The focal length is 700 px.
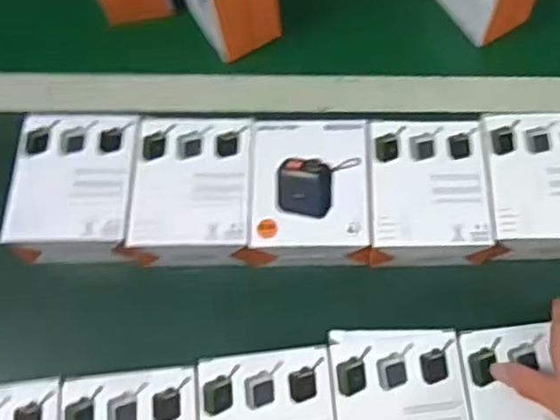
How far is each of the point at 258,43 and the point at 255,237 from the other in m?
0.209

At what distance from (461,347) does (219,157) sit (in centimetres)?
24.7

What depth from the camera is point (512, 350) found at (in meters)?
0.524

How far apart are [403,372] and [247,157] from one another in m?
0.212

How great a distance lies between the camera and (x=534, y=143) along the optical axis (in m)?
0.574

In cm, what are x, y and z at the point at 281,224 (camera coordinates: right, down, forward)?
(0.2, 1.0, 57.3)

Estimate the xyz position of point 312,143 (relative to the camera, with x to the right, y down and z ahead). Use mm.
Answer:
(28, -57, 590)

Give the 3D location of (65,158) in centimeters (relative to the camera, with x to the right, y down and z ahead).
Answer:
(-17.4, -4.5, 59.8)

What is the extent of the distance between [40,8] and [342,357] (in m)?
0.707

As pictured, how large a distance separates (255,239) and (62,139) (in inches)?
7.25

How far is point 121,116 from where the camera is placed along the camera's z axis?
0.610 meters

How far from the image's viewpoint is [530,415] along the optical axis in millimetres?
506

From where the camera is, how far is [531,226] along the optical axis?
548mm

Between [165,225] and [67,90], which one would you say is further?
[67,90]

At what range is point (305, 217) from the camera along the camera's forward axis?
0.574 meters

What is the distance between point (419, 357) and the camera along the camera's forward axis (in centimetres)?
52.8

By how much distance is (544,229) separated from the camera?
1.793 feet

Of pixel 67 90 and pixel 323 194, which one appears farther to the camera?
pixel 67 90

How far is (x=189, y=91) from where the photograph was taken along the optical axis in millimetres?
667

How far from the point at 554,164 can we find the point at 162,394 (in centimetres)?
35.6
